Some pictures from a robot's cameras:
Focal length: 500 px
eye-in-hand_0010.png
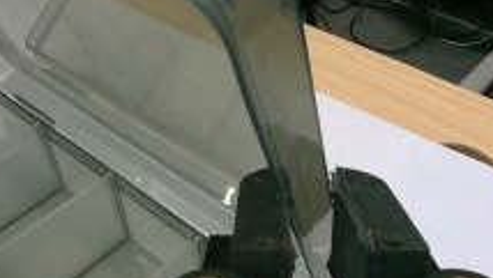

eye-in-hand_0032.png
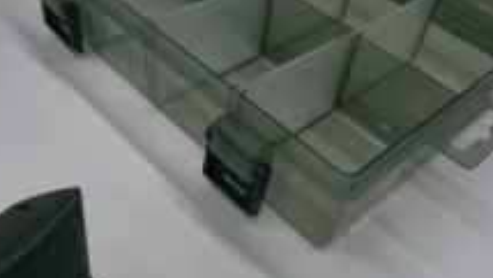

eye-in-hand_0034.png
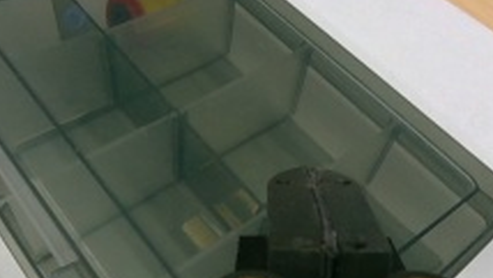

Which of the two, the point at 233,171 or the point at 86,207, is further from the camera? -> the point at 233,171
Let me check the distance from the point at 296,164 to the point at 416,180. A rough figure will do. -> around 5 centimetres
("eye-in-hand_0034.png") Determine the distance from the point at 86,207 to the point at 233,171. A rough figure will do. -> around 6 centimetres
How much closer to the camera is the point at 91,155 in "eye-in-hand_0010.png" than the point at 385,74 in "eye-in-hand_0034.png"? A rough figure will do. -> 6 centimetres
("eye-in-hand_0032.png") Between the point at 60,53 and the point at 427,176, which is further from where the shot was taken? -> the point at 60,53
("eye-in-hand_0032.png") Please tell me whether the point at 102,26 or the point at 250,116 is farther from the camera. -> the point at 102,26
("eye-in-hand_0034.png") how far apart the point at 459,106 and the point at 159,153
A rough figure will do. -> around 16 centimetres
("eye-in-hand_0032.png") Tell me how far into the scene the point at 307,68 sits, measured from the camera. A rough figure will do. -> around 19 centimetres
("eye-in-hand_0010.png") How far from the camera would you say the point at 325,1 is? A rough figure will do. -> around 183 centimetres
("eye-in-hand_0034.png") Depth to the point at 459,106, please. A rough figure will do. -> around 26 centimetres
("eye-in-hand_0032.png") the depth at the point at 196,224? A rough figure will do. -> around 18 centimetres
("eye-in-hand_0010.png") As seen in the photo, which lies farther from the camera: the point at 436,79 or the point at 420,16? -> the point at 420,16
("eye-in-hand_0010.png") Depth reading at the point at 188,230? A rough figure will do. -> around 18 centimetres
